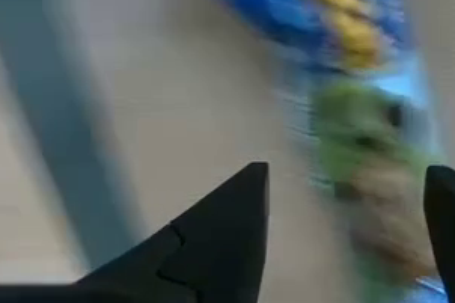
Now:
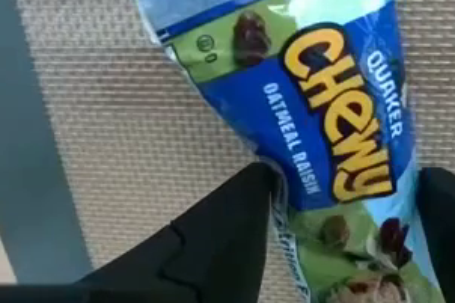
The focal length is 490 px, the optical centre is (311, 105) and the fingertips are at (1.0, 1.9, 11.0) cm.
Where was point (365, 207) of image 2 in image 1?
[375, 85]
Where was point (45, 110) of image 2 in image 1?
[86, 43]
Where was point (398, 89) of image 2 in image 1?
out of view
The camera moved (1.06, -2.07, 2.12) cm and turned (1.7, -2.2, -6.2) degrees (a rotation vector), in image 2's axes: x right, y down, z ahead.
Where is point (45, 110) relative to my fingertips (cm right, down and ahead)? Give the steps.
Match in image 1: (86, 43)
Lens distortion: small
Corrected for the turn = (86, 43) rotated by (-1.7, 2.2, 6.2) degrees = (116, 36)
Shift in y = 36 - 110 = -74 px
Pixels from centre = 36 - 105 = -69 px
Depth = (focal length × move down - pixels from centre × move ahead) / shift = (490 × (-2.07) - (-69) × 2.12) / (-74) = (-1014.3 - (-146.28)) / (-74) = -868.02 / (-74) = 11.7 cm
Right of the camera = (x - centre x) × depth / focal length = (45 - 311) × 11.7 / 490 = -6.4 cm
Down from the camera = (y - centre y) × depth / focal length = (110 - 105) × 11.7 / 490 = 0.1 cm
From the fingertips = (right, down, depth) - fingertips = (-6.4, 0.1, 11.7) - (1.0, 1.9, 11.0) = (-7.4, -1.8, 0.7) cm
Between the fingers? no
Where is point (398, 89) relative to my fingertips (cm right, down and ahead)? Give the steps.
Match in image 1: out of view, so can't triangulate
Depth by eye ≈ 8.9 cm
Right of the camera = (x - centre x) × depth / focal length = (398 - 311) × 8.9 / 490 = 1.6 cm
Down from the camera = (y - centre y) × depth / focal length = (89 - 105) × 8.9 / 490 = -0.3 cm
From the fingertips = (right, down, depth) - fingertips = (1.6, -0.3, 8.9) - (1.0, 1.9, 11.0) = (0.6, -2.2, -2.1) cm
Between the fingers? no
